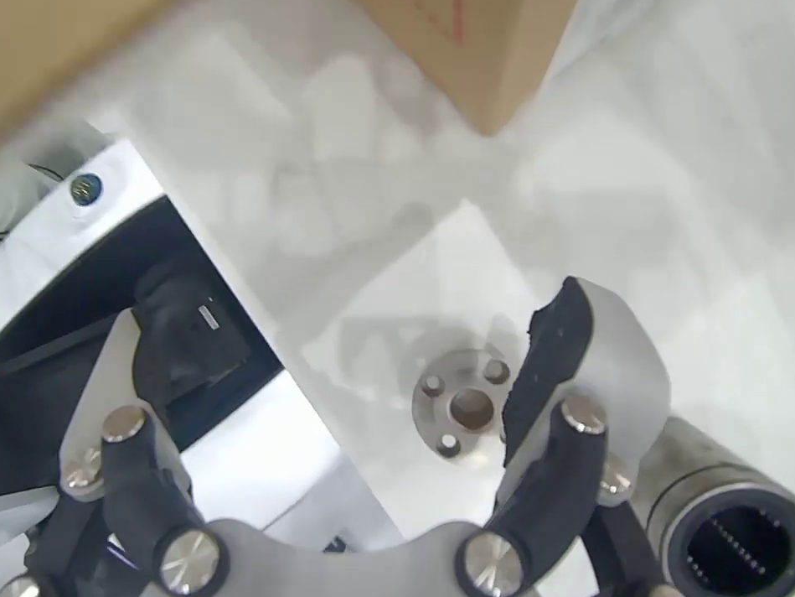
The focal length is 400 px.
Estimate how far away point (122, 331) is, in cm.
10.4
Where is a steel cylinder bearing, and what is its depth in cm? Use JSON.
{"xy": [736, 523], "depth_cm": 12.8}
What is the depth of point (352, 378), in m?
0.22
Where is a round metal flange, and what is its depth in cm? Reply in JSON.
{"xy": [458, 412], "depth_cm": 19.4}
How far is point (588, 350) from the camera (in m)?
0.08
